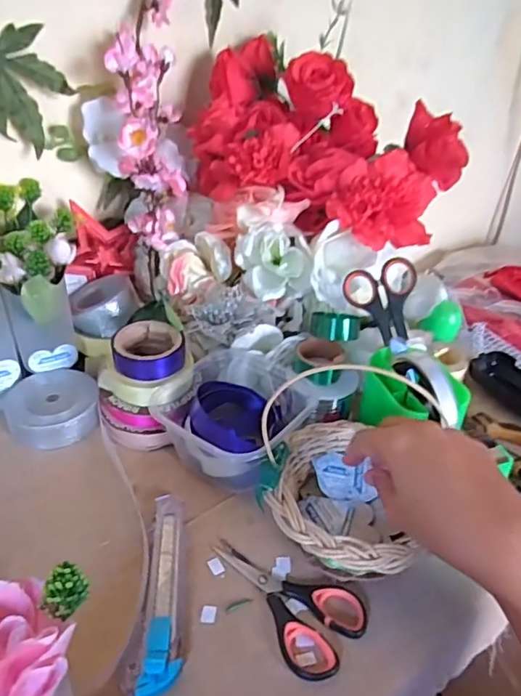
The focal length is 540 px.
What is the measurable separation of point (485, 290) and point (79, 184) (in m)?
0.740

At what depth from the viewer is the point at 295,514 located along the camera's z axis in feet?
1.224

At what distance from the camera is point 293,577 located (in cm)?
38.9

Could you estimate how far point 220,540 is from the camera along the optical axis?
0.413 m

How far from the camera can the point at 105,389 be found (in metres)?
0.492

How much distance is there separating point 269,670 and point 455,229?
1081 mm

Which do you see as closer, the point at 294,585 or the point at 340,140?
the point at 294,585

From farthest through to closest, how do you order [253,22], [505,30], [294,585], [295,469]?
[505,30] → [253,22] → [295,469] → [294,585]

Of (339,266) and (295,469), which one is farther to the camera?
(339,266)

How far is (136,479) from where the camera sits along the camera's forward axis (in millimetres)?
459

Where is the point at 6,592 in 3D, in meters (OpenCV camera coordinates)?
(-0.116, 0.112, 0.250)

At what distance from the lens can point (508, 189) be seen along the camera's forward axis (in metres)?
1.228

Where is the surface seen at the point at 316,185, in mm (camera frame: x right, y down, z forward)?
(53, -156, 523)

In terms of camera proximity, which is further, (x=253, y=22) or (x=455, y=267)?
(x=455, y=267)

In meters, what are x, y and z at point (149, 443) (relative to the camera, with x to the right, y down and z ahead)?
(-0.099, 0.085, 0.485)

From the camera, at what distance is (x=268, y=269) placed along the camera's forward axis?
526 millimetres

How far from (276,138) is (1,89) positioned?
250mm

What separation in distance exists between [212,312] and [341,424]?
17.2 cm

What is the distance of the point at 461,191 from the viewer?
116.0cm

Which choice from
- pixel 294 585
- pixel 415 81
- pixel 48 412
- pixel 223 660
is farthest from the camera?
pixel 415 81

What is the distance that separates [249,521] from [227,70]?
0.434 m

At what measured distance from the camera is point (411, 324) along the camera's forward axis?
632mm

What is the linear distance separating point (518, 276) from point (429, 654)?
2.723 ft
